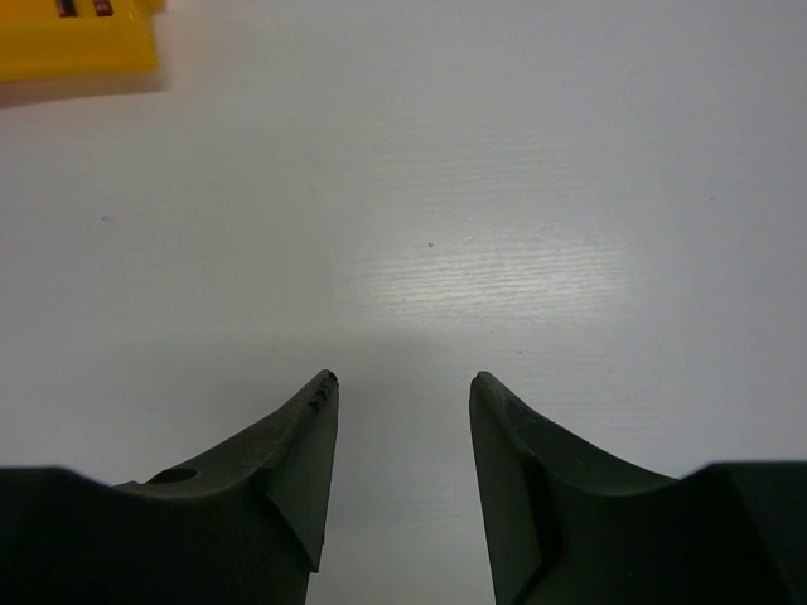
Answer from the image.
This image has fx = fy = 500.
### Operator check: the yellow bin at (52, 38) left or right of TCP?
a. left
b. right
a

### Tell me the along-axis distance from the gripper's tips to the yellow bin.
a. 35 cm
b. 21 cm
b

